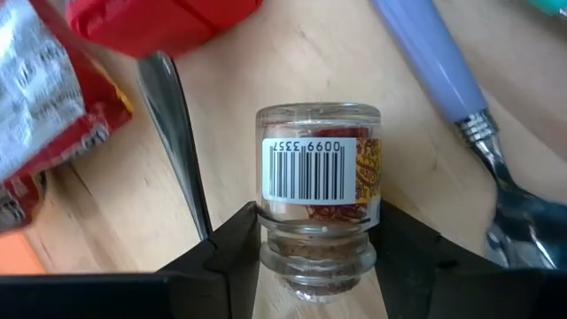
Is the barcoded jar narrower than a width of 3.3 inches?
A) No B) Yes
B
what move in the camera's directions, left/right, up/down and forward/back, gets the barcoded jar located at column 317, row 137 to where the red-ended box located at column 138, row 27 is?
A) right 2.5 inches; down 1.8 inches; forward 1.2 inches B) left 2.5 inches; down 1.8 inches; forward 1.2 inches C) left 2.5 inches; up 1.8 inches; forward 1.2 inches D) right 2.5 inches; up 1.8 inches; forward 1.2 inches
C
